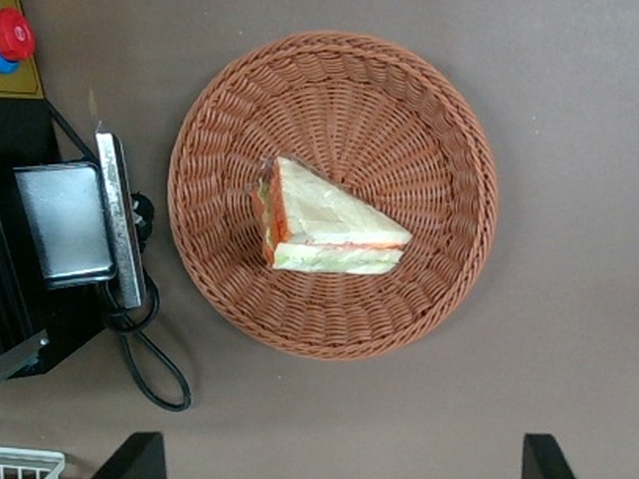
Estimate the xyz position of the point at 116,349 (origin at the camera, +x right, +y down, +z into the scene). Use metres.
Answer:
(-0.208, 0.115, 0.658)

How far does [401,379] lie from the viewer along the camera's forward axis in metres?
0.628

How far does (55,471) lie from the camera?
66.5 centimetres

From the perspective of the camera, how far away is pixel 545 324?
0.596m

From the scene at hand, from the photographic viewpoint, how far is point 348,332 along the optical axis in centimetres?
58.6

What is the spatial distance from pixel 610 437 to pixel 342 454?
28.9cm

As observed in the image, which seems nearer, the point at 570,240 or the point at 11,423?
the point at 570,240

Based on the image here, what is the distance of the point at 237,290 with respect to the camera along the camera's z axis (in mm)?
588

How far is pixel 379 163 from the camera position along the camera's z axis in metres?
0.565

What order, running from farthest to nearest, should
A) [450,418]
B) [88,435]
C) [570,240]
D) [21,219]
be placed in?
[88,435]
[450,418]
[570,240]
[21,219]

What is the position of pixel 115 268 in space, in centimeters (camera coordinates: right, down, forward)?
(-18.4, 2.7, 57.8)

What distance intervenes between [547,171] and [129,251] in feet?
1.279

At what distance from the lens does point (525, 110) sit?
1.822ft

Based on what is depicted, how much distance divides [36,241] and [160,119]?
155mm

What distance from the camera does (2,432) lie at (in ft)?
2.283

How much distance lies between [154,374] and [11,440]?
7.08 inches

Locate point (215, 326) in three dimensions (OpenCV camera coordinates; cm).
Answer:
(-10.5, 8.9, 64.0)

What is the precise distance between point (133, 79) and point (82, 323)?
0.767 feet

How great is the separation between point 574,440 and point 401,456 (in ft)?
0.610

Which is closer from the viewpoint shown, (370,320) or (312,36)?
(312,36)

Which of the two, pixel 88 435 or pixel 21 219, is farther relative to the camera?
pixel 88 435

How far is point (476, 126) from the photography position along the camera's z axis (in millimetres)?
508

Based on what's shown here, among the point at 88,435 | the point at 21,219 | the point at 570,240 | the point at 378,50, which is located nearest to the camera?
the point at 378,50
